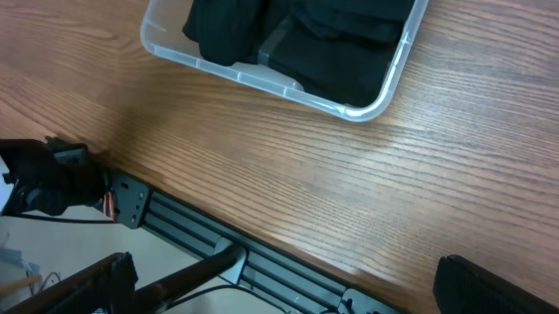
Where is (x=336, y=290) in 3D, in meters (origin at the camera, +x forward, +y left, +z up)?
(0.368, -0.065, -0.153)

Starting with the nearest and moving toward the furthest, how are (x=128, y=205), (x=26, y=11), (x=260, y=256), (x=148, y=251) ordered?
(x=260, y=256) → (x=128, y=205) → (x=26, y=11) → (x=148, y=251)

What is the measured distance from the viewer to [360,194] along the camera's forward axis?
0.396m

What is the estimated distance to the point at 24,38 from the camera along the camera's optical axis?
25.05 inches

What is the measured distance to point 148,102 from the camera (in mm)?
517

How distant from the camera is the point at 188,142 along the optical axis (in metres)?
0.486

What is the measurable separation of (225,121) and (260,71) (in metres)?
0.151

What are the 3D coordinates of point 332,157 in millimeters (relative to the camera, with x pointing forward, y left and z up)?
(410, -68, -1)

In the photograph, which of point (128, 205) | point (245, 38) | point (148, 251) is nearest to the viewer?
point (245, 38)

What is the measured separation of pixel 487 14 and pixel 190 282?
1.435ft

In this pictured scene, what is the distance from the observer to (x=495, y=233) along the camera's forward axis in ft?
1.126

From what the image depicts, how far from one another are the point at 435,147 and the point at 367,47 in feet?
0.474

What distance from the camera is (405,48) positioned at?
25.8 centimetres

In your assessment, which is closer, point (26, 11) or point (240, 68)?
point (240, 68)

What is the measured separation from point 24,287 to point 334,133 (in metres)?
2.077

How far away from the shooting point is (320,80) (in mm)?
316

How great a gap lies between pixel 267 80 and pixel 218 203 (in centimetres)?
22.6

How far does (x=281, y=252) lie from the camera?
413mm

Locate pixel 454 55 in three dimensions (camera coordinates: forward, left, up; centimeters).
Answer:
(36.6, -20.2, 11.8)

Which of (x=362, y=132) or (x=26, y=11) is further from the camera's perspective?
(x=26, y=11)

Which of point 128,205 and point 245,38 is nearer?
point 245,38

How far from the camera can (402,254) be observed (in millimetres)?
375

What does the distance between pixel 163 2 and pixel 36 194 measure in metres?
0.270
